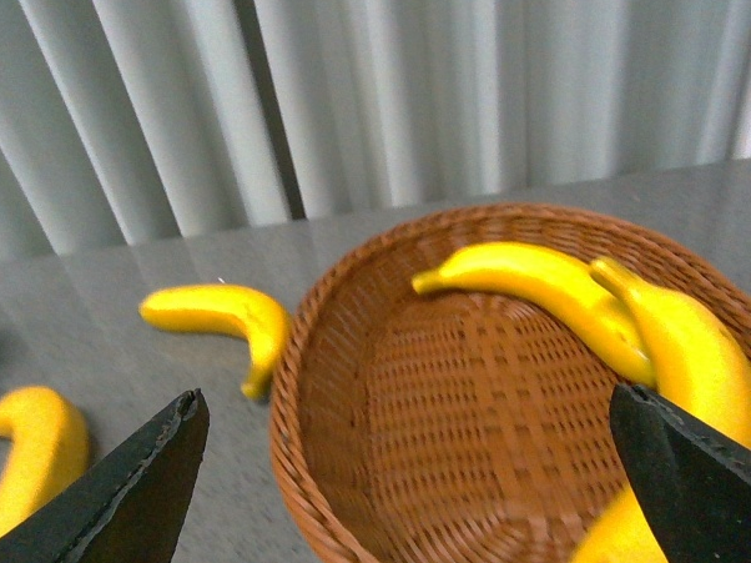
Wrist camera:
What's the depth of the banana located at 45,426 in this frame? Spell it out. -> thirty-one centimetres
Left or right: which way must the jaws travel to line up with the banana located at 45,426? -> left
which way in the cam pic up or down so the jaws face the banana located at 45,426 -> down
